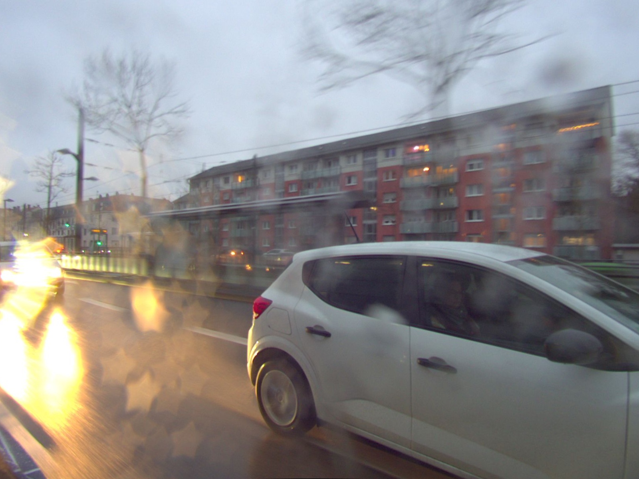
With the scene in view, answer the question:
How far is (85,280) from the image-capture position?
17.0 metres

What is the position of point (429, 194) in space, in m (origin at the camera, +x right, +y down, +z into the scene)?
(12.54, -5.00, 45.35)

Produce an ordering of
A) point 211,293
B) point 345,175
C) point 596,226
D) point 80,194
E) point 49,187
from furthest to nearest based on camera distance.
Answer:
point 345,175
point 596,226
point 49,187
point 80,194
point 211,293

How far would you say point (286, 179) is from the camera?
196 ft

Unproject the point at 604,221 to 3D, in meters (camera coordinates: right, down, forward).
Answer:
(24.82, -1.50, 35.02)

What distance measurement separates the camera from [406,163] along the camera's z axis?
4694cm

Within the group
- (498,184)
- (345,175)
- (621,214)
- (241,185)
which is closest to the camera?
(621,214)

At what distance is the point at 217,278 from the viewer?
13.4 metres

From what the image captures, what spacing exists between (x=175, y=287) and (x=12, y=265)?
4538 mm

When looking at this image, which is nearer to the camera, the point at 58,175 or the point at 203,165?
the point at 58,175

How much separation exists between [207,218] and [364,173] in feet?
125

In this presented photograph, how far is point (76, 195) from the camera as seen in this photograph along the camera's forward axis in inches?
795

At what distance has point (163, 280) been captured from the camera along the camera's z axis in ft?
49.4

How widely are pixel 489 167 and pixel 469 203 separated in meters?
4.03

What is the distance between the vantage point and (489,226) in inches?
1618

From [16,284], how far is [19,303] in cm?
55

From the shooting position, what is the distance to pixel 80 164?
20382 mm

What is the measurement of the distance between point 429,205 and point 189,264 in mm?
35447

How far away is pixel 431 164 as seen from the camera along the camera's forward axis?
4553cm

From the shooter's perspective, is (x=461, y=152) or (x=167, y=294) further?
(x=461, y=152)

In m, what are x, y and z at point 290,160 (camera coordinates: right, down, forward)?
(-4.22, -11.40, 58.89)

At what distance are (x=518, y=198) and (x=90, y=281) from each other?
37.5 metres

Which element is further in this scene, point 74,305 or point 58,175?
point 58,175
